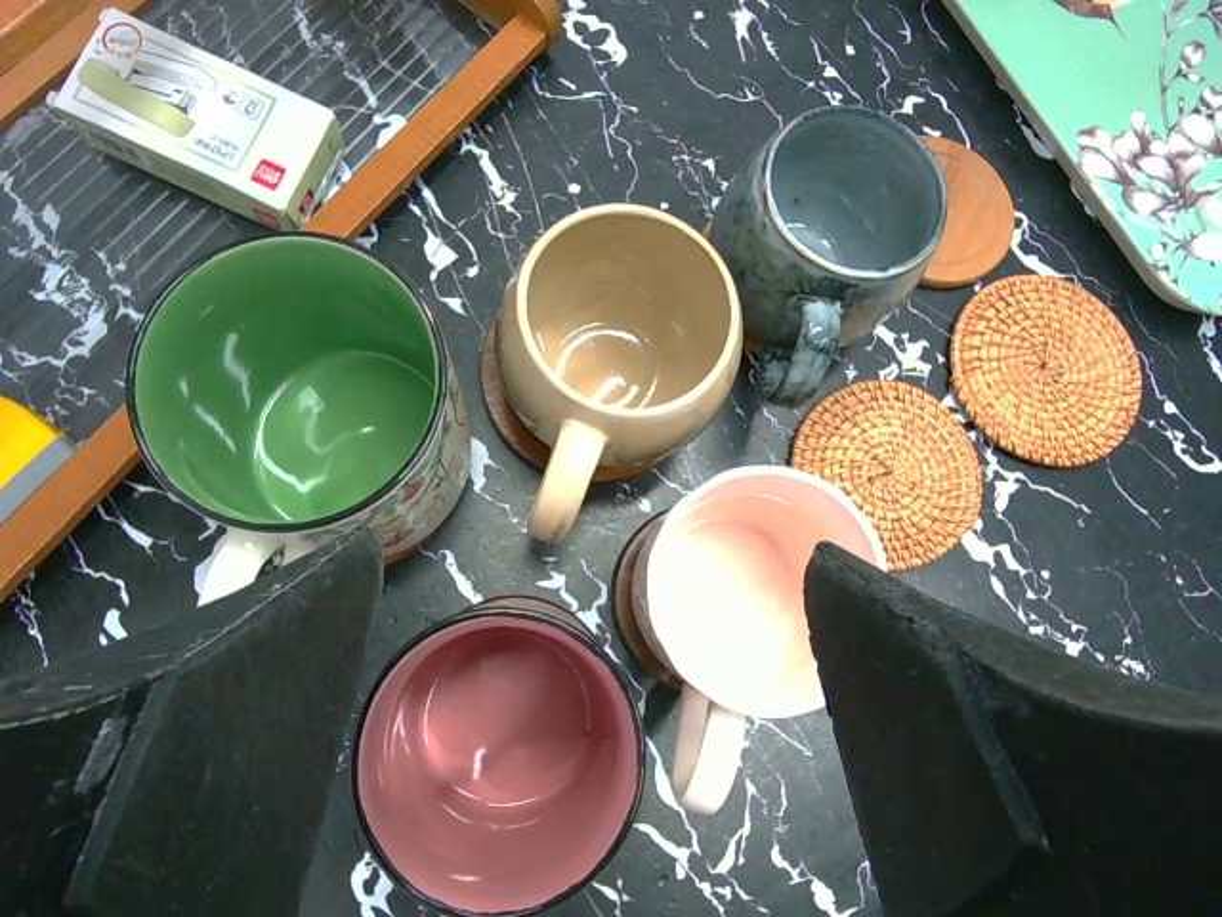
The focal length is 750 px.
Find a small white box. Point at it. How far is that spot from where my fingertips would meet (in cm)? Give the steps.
Where the fingertips would meet: at (587, 559), depth ≈ 14.9 cm
Small white box: at (193, 119), depth ≈ 34.0 cm
Ahead = object depth - fingertip depth = 34.0 - 14.9 = 19.1 cm
Right of the fingertips ≈ -18.3 cm
Down from the fingertips ≈ -17.7 cm
Total distance = √(ahead² + right² + down²) = √(19.1² + (-18.3)² + (-17.7)²) = 31.8 cm
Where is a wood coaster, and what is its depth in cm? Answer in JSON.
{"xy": [972, 213], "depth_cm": 40.8}
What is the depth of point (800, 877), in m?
0.334
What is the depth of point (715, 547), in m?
0.315
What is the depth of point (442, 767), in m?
0.319
